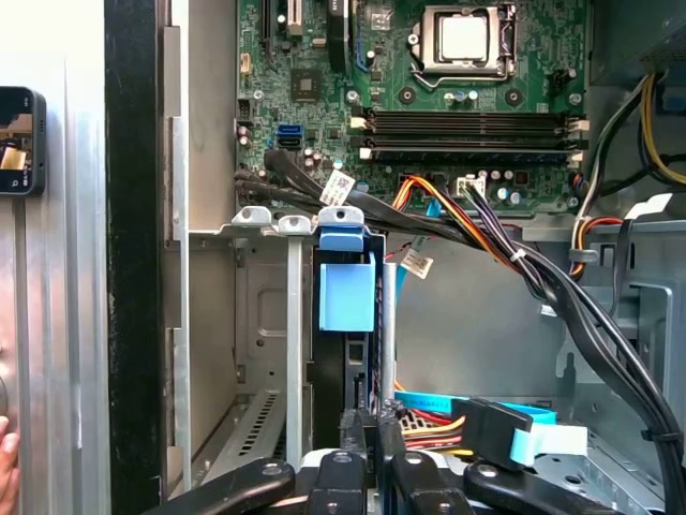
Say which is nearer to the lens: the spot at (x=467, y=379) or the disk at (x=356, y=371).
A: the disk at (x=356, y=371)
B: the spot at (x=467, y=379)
A: the disk at (x=356, y=371)
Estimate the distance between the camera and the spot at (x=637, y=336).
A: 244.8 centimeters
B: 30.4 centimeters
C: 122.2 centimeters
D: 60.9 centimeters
B: 30.4 centimeters
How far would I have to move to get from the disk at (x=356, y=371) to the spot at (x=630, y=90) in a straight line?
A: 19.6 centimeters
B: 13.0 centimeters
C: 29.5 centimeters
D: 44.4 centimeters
C: 29.5 centimeters
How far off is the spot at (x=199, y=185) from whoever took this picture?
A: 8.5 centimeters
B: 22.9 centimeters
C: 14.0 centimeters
B: 22.9 centimeters
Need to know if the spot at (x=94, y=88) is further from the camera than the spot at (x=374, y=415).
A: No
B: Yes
B: Yes
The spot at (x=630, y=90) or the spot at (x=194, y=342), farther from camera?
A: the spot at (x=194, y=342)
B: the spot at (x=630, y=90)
B: the spot at (x=630, y=90)
